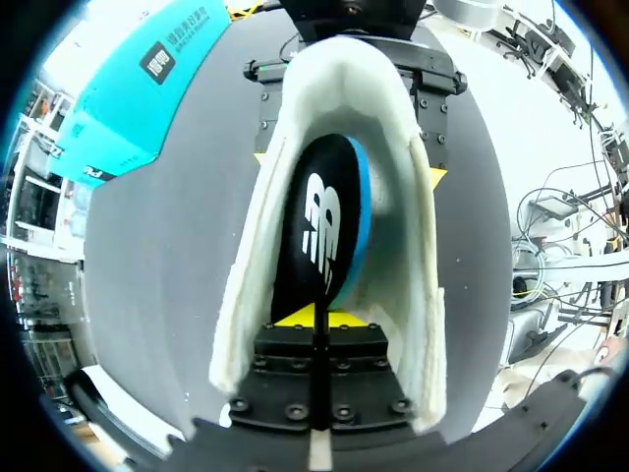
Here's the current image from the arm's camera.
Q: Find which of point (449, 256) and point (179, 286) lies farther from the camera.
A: Point (179, 286)
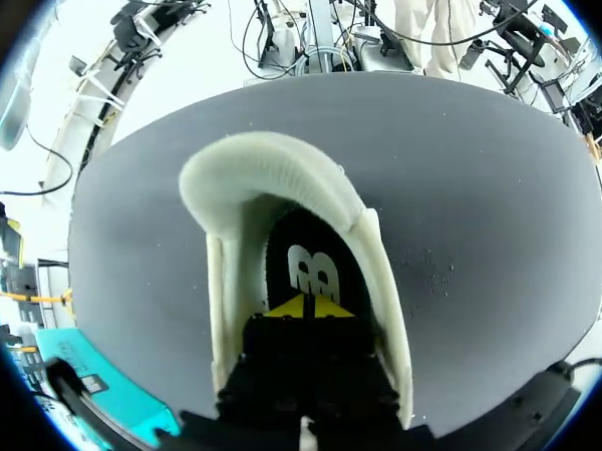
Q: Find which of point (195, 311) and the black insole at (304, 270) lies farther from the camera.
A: Point (195, 311)
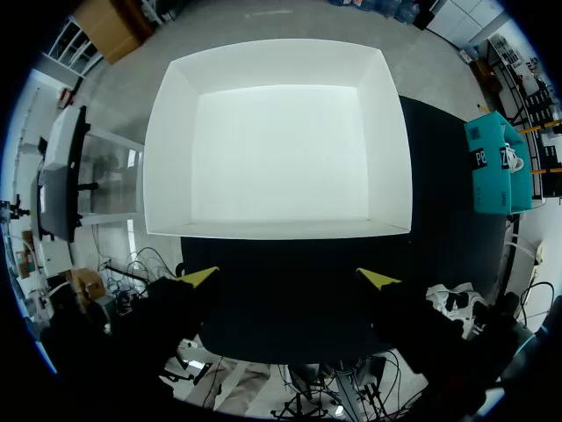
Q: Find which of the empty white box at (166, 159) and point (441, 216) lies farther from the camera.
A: Point (441, 216)
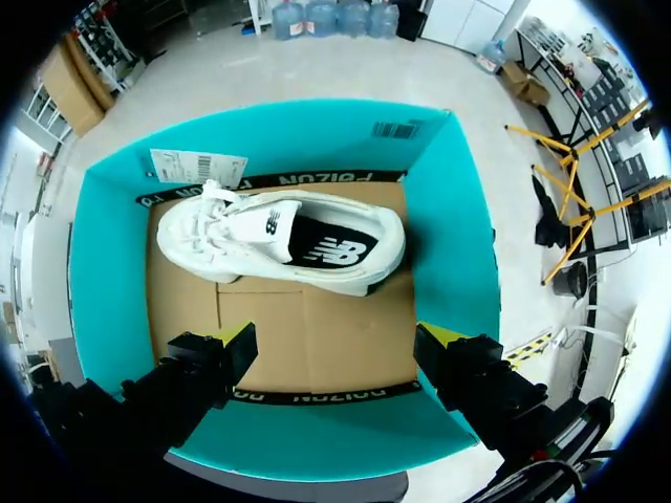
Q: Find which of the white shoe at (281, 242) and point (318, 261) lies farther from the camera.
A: Point (318, 261)
